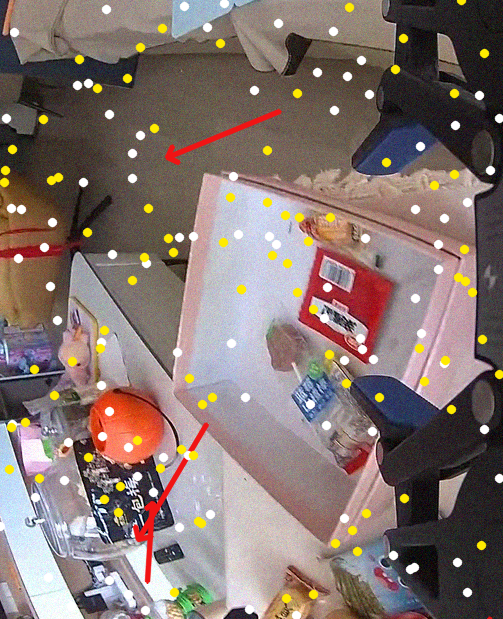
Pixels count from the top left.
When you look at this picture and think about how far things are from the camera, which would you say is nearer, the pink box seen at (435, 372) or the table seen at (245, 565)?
The pink box.
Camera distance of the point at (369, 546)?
About 28.0cm.
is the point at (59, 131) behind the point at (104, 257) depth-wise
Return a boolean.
True
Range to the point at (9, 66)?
About 134.6cm.
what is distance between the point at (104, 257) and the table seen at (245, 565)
About 97.5cm.
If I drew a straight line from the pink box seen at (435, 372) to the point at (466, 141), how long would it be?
About 17.6cm.
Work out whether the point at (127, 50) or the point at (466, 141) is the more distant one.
The point at (127, 50).
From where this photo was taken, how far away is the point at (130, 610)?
About 164.9cm.
